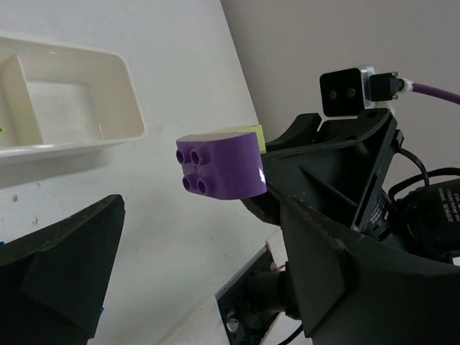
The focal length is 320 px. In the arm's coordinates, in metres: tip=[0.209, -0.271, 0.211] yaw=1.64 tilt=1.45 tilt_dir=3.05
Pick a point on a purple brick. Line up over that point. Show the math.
Purple brick: at (221, 164)
Where the gripper would land: (7, 258)
Offset right in the picture ≈ 0.006 m
Offset up in the picture ≈ 0.021 m
Picture right, in the arm's axes = (cos(yaw), sin(yaw)) = (cos(1.64), sin(1.64)) = (-0.069, 0.998)
Picture up, in the arm's axes = (-sin(yaw), cos(yaw)) = (-0.998, -0.069)
Move = offset right × picture right + offset up × picture up = 0.006 × (-0.069, 0.998) + 0.021 × (-0.998, -0.069) = (-0.021, 0.005) m
New position = tip + move = (0.209, -0.271) + (-0.021, 0.005) = (0.188, -0.266) m
Length of the move = √((-0.021)² + 0.005²) = 0.022 m
Lined up already (within 0.02 m)? 0.022 ≥ 0.02, so no
